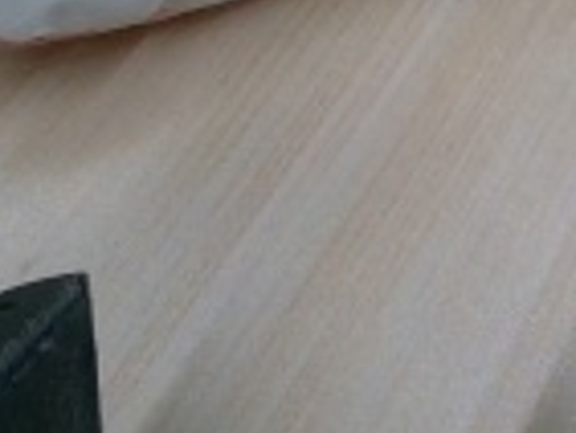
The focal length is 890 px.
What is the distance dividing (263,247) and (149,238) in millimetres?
16

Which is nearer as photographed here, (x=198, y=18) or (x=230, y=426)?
(x=230, y=426)

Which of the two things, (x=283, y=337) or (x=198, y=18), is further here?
(x=198, y=18)

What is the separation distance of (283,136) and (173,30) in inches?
1.00

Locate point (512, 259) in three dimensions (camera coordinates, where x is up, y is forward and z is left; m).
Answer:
(-0.006, 0.130, -0.033)

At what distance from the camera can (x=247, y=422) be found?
0.388 feet

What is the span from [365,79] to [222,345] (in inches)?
1.92

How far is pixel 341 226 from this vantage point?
131mm

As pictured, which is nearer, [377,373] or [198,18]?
[377,373]

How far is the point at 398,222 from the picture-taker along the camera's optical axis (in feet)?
0.431

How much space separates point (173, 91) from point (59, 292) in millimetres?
60

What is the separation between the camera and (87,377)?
0.088m

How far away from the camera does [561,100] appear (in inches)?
5.58

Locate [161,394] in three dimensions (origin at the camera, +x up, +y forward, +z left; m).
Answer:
(-0.024, 0.120, 0.017)

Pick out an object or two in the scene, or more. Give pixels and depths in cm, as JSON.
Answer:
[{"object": "table", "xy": [414, 189], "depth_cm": 13.4}]

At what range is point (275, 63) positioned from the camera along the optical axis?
0.142 m

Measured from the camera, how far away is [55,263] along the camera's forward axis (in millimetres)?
127

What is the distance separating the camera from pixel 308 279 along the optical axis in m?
0.127
